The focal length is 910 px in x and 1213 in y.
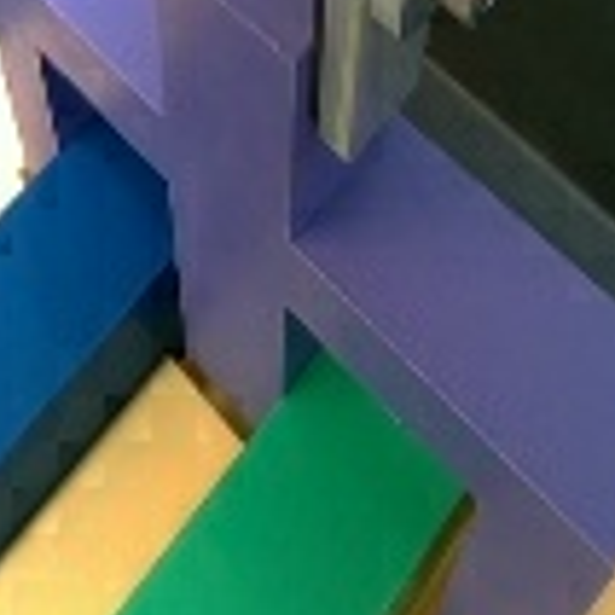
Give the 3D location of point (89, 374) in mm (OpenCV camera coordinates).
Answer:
(-48, 11, 198)

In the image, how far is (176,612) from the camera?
0.583ft

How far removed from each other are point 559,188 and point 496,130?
0.086 ft

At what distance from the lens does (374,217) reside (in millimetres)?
169

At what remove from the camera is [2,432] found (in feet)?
0.615

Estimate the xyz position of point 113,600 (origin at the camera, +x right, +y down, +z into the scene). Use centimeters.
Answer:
(-4.3, 4.8, 20.1)

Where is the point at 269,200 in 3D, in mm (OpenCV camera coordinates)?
(-7, -15, 161)

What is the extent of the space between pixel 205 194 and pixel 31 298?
4.8cm

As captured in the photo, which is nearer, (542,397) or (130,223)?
(542,397)

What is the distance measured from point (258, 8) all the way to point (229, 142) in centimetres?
2.7

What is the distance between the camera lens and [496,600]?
18.3 centimetres

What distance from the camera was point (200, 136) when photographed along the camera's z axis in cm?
16.7

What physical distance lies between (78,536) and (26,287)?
4.4 centimetres

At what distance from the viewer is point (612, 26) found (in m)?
0.273

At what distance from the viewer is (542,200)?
30.5 cm

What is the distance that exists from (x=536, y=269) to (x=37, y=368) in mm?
104

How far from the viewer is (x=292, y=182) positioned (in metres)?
0.155

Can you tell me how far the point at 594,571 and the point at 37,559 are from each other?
119 mm

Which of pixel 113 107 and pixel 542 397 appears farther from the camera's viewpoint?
pixel 113 107

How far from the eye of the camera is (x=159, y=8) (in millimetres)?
153
